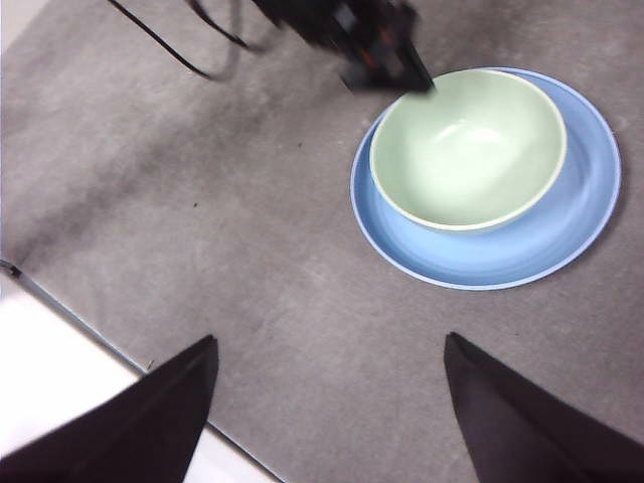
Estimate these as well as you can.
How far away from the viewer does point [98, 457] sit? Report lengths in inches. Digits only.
2.8

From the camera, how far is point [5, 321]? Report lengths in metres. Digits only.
0.472

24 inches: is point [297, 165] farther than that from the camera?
No

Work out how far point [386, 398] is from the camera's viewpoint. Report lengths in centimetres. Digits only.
33.5

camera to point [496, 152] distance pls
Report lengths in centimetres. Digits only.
38.5

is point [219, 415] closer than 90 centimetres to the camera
Yes

